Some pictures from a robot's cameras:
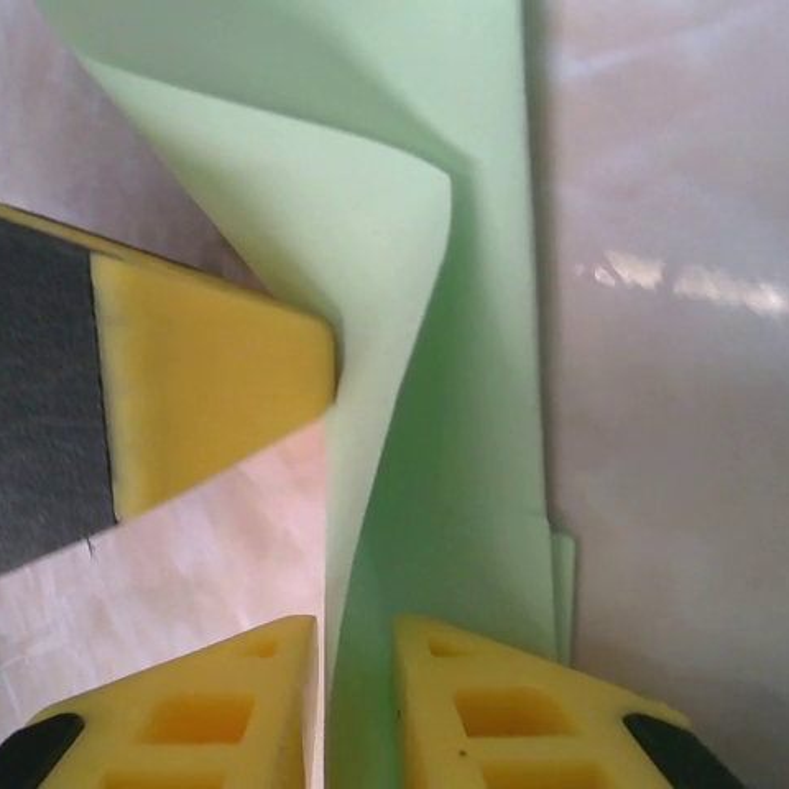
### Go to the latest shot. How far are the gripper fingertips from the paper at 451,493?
1.0 inches

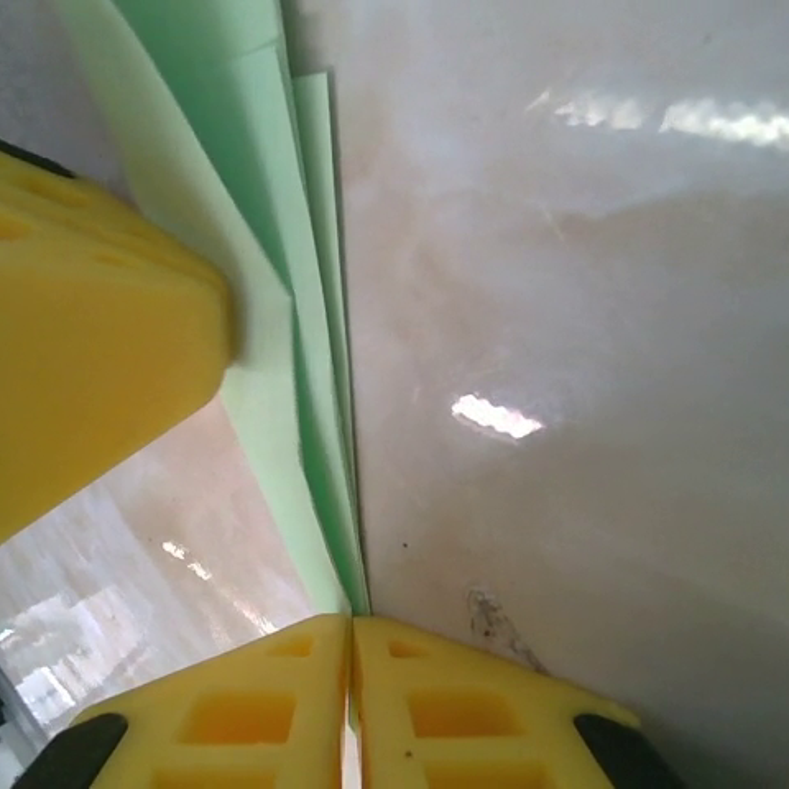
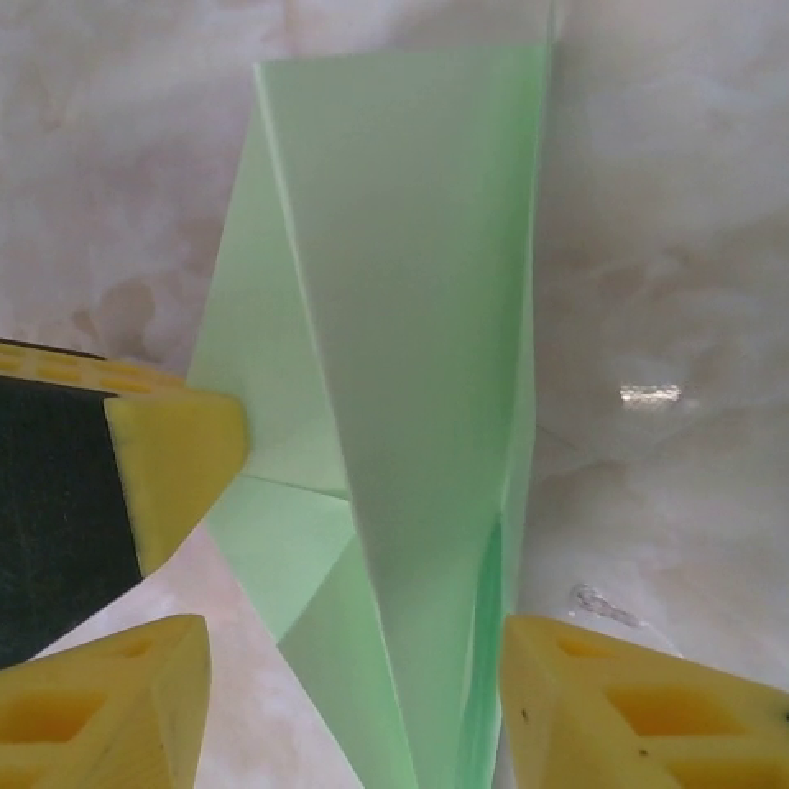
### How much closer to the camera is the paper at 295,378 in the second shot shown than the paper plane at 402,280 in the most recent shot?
2.8 inches

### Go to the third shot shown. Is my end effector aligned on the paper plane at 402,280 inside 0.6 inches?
No

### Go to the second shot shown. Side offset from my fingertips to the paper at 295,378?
Left 0.3 inches

